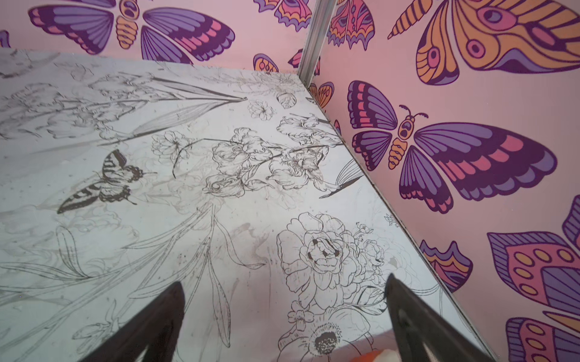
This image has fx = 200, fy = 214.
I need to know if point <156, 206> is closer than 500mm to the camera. yes
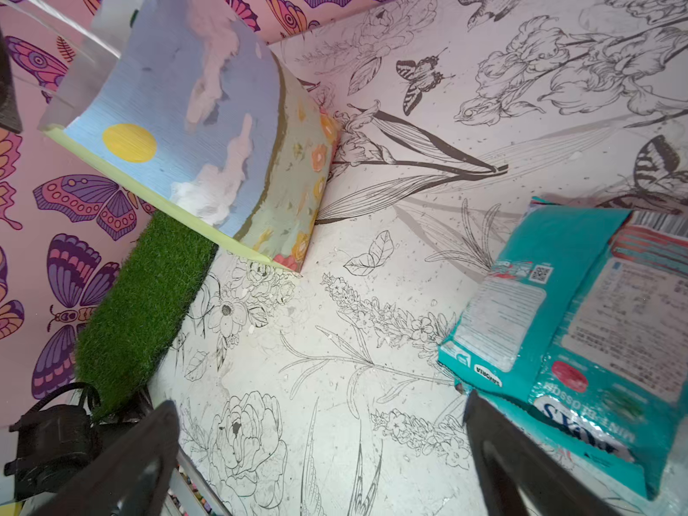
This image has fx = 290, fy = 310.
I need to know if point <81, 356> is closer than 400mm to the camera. no
